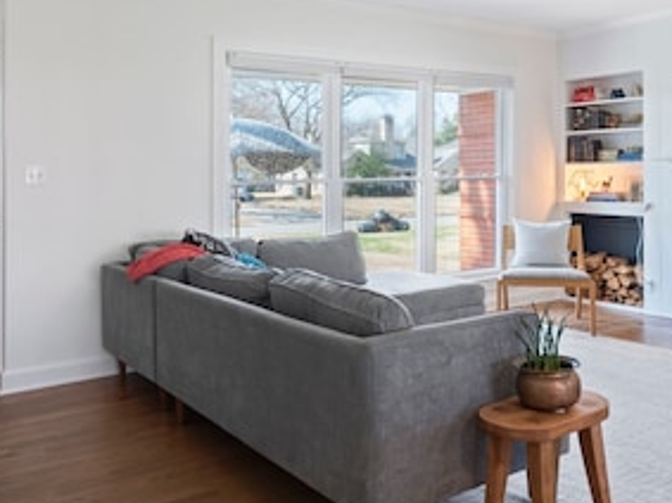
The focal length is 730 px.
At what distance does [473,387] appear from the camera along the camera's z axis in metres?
2.35

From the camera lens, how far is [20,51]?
3.85 metres

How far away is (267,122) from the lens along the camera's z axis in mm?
4911

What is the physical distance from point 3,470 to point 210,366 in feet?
3.02

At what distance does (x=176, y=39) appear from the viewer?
14.5 feet

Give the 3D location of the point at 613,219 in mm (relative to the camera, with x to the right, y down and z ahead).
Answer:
(2388, -296, 6411)

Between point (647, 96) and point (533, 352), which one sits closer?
point (533, 352)

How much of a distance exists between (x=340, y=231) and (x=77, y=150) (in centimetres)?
193

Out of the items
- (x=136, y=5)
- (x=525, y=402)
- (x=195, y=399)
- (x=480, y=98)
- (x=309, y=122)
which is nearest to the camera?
(x=525, y=402)

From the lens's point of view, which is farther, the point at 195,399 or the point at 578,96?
the point at 578,96

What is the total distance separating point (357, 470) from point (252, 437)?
641mm

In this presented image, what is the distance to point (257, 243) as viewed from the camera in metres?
4.51

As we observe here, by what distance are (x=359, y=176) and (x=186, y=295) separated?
2.47m

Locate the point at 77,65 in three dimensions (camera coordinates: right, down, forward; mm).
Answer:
(-1479, -1068, 4048)

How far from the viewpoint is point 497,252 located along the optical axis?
624 centimetres

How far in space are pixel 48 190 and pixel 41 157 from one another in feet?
0.62

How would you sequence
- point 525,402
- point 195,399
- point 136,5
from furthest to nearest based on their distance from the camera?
point 136,5
point 195,399
point 525,402

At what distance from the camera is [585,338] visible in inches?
205

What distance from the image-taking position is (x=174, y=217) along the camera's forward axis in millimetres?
4482

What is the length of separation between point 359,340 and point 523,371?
50 centimetres

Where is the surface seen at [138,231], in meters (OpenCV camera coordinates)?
(-1.19, -0.13, 4.37)

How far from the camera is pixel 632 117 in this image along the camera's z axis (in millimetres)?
6175

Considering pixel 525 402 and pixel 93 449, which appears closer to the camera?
pixel 525 402
